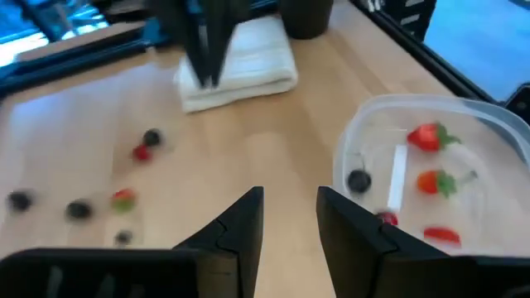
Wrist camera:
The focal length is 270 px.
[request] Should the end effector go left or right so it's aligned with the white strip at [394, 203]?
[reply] right
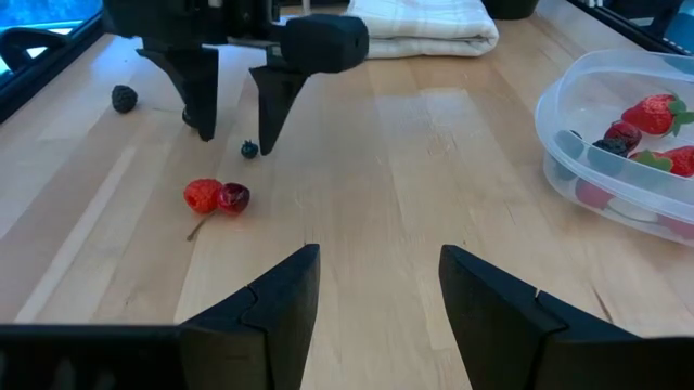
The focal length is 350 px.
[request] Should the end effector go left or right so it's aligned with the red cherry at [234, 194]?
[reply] left
